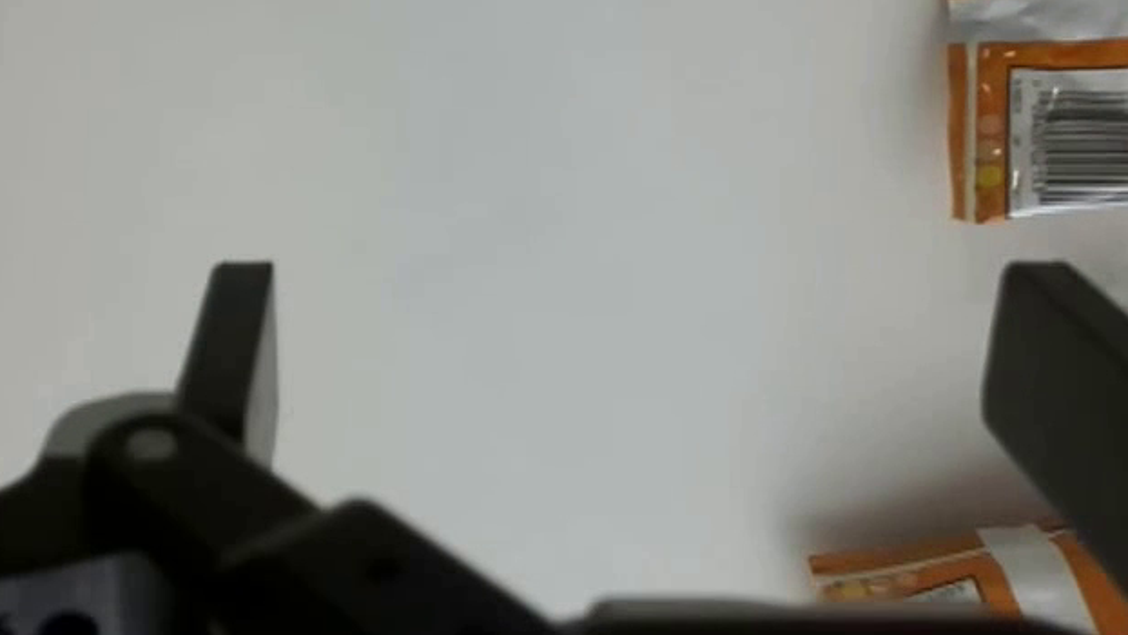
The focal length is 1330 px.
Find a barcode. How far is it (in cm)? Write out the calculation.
Position in the image: (1078, 109)
Endpoints: (1080, 71), (1084, 207)
Size in pixels = sqrt((1084 - 1080)^2 + (207 - 71)^2) = 136 px
Physical size ≈ 3.2 cm
Depth = focal length * physical size / size in pixels = 1330 * 3.2 / 136 = 31.3 cm
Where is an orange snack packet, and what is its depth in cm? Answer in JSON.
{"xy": [1021, 572], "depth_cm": 31.6}
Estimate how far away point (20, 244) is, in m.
0.34
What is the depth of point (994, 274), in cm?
33.8
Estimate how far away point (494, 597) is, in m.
0.09
